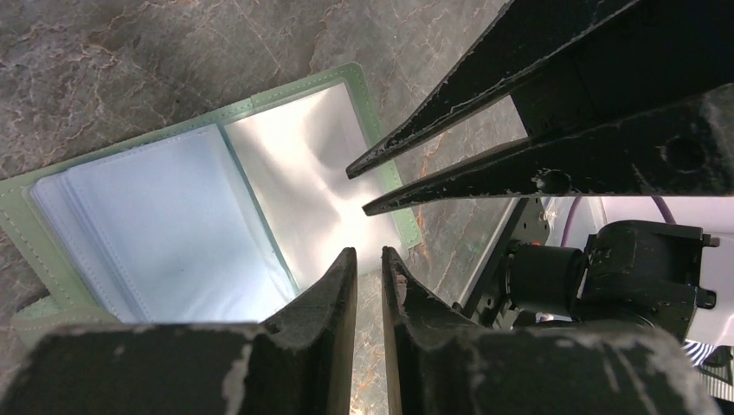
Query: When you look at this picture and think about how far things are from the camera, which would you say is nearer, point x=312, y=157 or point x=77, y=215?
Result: Point x=77, y=215.
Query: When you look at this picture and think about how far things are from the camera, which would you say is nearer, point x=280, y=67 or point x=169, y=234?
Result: Point x=169, y=234.
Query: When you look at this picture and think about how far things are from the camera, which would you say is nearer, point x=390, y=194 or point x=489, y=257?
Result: Point x=390, y=194.
